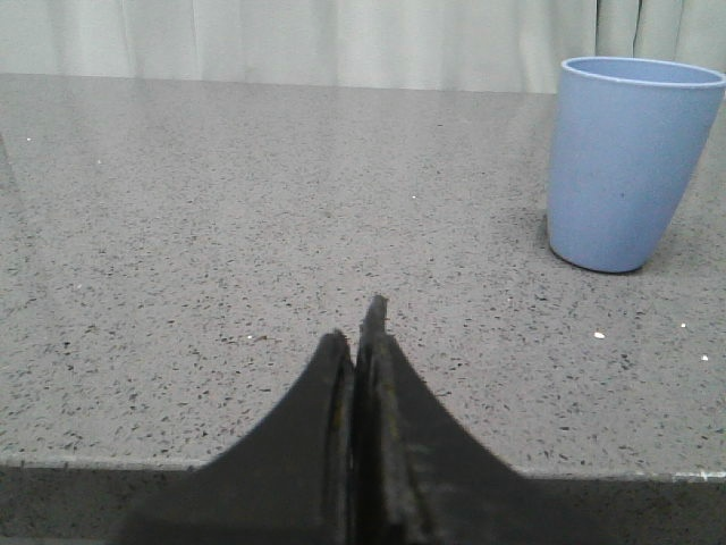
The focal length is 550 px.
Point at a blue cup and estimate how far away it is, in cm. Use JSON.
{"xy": [630, 162], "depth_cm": 27.4}
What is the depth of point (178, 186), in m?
0.409
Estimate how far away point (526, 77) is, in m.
0.757
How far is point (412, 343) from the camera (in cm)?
25.0
